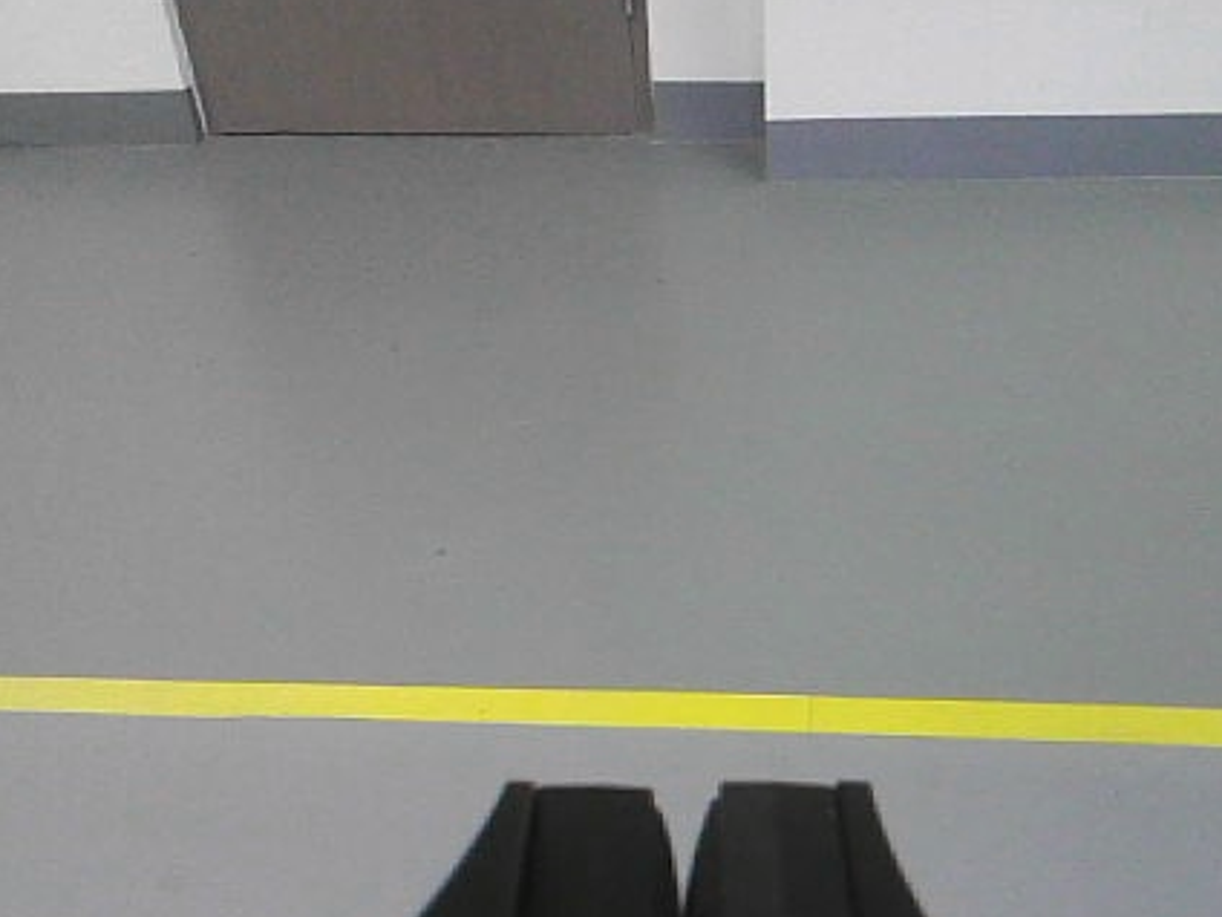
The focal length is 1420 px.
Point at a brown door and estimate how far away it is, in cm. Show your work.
Location: (396, 10)
Opposite edges: (177, 12), (644, 12)
Apparent size = 644 - 177 = 467 px
True size ~ 90.6 cm
Distance from the camera = focal length * true size / apparent size = 1420 * 90.6 / 467 = 275.5 cm
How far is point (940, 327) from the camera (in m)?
2.054
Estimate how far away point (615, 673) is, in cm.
146.0
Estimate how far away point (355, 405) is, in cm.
196.0
